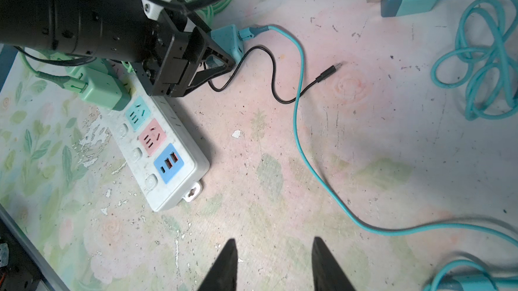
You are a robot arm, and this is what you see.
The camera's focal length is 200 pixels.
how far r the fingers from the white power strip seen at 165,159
7.6 inches

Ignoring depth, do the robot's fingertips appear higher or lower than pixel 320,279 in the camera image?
higher

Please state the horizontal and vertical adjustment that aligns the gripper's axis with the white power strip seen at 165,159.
4.9 inches left, 1.7 inches down

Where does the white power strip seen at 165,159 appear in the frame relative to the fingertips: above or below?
above

